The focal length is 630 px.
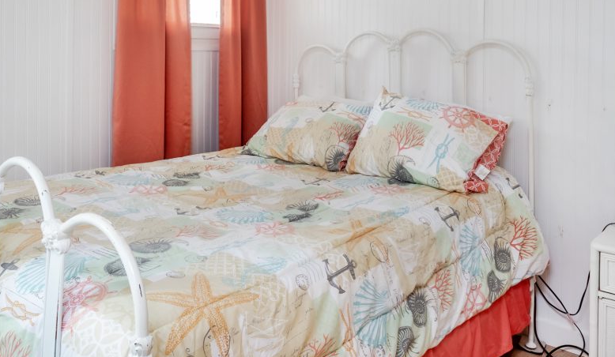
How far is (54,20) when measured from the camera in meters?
2.74

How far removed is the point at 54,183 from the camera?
228cm

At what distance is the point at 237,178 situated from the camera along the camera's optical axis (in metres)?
2.50

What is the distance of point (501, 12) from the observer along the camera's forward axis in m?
2.68

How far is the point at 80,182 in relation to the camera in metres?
2.31

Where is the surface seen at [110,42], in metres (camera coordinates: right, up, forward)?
(-0.93, 0.64, 2.96)

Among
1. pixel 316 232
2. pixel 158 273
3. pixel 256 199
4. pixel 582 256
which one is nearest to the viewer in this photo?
pixel 158 273

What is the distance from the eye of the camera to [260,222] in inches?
72.5

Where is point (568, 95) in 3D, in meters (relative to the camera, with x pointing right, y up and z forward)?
(1.05, 0.34, 2.53)

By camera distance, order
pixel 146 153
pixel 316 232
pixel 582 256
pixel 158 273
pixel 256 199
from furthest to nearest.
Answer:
pixel 146 153 → pixel 582 256 → pixel 256 199 → pixel 316 232 → pixel 158 273

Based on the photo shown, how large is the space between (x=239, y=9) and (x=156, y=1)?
1.74 feet

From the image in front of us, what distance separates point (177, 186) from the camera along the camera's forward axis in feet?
7.58

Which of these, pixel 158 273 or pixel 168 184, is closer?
pixel 158 273

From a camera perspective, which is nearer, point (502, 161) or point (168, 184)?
point (168, 184)

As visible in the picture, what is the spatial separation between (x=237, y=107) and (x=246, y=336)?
90.4 inches

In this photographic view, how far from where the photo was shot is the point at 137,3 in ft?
9.69

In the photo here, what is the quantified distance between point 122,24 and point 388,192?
1516 millimetres

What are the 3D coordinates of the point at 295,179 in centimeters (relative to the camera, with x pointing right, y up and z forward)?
(-5, 0, 249)

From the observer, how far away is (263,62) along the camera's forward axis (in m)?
3.60

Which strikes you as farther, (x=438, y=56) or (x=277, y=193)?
(x=438, y=56)

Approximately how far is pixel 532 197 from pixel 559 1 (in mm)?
805

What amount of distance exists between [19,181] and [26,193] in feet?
0.78

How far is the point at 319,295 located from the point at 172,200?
30.7 inches
